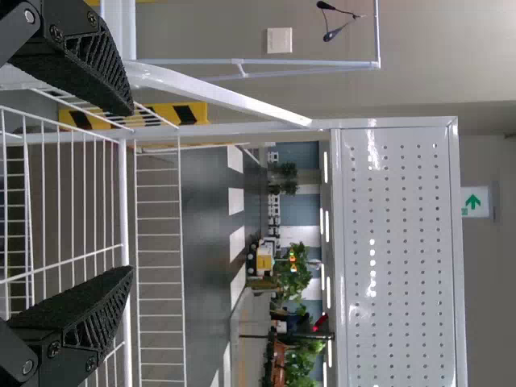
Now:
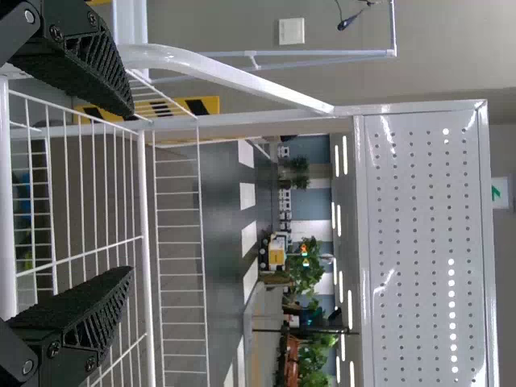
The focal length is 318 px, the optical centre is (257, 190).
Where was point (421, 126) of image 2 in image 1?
[395, 140]
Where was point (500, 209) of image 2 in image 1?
[480, 217]
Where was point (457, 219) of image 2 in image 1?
[429, 231]
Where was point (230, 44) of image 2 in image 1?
[219, 52]
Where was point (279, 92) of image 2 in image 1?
[256, 107]
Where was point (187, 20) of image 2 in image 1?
[176, 27]
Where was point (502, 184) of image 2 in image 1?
[483, 193]
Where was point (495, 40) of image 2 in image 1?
[474, 56]
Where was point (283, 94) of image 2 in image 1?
[260, 109]
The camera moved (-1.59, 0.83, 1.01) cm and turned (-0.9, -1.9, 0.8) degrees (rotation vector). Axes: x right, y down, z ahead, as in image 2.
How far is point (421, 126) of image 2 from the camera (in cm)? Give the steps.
Match in image 1: (395, 140)
Lens distortion: small
With the camera's turn undone = (395, 140) rotated by (0.9, 1.9, -0.8) degrees = (407, 132)
Disparity in x = 407 - 421 = -14 px
Pixels from centre = 407 - 257 = 150 px
Depth = (focal length · move right - pixels from centre · move ahead) / disparity = (318 · (-1.59) - 150 · 1.01) / (-14) = (-505.62 - 151.5) / (-14) = -657.12 / (-14) = 46.9 cm
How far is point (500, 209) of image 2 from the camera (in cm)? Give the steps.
Match in image 1: (480, 217)
Lens distortion: small
With the camera's turn undone = (480, 217) rotated by (0.9, 1.9, -0.8) degrees = (496, 209)
Disparity in x = 496 - 500 = -4 px, too small to triangulate
Depth ≈ 219.3 cm
